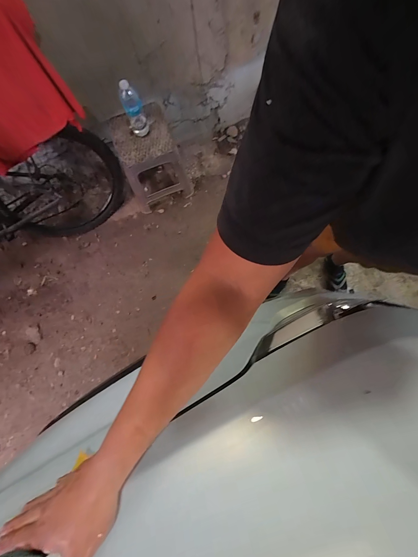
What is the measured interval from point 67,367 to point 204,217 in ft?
3.916

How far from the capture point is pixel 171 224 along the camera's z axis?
1.532 meters

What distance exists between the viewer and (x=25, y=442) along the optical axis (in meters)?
1.270

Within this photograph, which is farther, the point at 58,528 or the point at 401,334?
the point at 401,334

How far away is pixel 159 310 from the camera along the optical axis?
1.417 m

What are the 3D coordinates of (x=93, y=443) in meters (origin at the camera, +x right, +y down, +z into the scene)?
(-0.195, 0.280, 0.409)

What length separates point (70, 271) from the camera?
58.65 inches

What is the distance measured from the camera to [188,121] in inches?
58.67

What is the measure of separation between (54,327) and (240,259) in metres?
1.541

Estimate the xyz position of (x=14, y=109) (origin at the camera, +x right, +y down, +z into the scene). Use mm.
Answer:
(-642, -559, 797)

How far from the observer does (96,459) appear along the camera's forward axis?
264mm

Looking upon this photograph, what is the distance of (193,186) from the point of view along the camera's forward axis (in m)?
1.578

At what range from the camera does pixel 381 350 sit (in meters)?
0.337

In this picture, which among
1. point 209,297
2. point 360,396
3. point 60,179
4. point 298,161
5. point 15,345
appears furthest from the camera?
point 15,345

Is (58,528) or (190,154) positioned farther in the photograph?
(190,154)

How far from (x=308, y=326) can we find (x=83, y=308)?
53.89 inches

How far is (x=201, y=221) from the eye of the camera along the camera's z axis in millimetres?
1527

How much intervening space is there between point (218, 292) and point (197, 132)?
63.55 inches

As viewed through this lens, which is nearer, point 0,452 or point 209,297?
point 209,297

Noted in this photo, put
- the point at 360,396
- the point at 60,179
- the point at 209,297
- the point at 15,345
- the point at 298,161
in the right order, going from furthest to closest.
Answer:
the point at 15,345 > the point at 60,179 > the point at 360,396 > the point at 209,297 > the point at 298,161

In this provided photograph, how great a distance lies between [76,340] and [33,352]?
9.67 inches

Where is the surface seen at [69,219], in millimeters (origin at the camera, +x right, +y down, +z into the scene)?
(-851, -358, 1473)

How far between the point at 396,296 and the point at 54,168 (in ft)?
6.565
